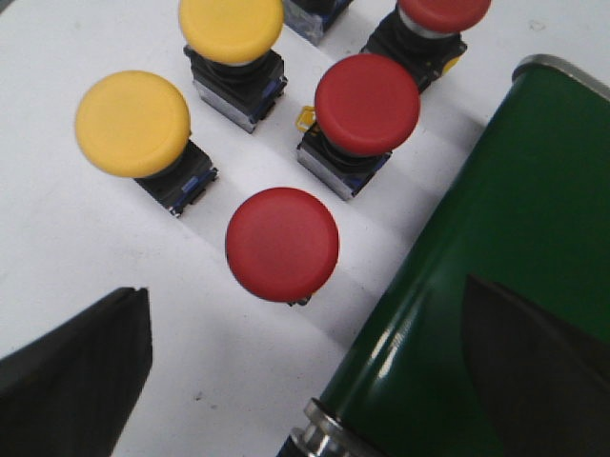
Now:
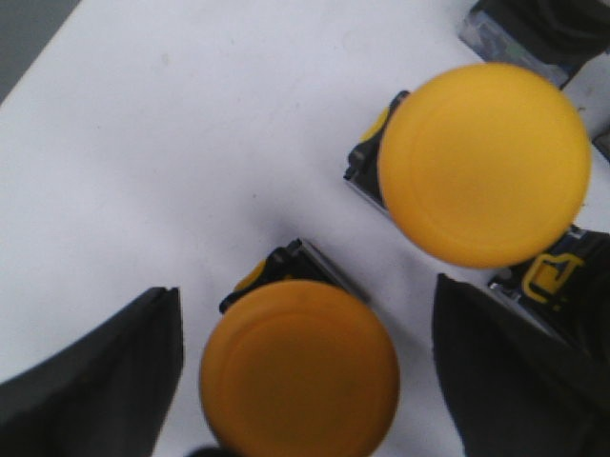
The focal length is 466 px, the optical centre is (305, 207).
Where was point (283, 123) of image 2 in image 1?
[156, 62]
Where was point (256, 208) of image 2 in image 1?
hidden
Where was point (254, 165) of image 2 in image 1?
hidden
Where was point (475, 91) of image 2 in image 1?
out of view
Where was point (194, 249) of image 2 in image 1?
hidden
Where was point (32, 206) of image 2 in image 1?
out of view
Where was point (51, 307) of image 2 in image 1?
out of view
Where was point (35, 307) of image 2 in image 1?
out of view
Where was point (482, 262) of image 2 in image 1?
[230, 56]
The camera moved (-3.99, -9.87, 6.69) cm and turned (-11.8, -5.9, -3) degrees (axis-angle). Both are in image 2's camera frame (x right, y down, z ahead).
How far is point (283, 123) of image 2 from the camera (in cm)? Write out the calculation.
In image 1: (156, 62)
Lens distortion: small
Without the rotation = (156, 62) rotated by (11.8, 5.9, 3) degrees = (207, -53)
Disparity in y = -53 - 123 = -176 px
Pixels from centre = -53 - 207 = -260 px
Depth = (focal length * move down - pixels from centre * move ahead) / disparity = (466 * (-9.87) - (-260) * 6.69) / (-176) = (-4599.42 - (-1739.4)) / (-176) = -2860.02 / (-176) = 16.3 cm
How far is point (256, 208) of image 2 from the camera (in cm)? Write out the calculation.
In image 1: hidden, so can't triangulate
Estimated depth ~ 16.4 cm
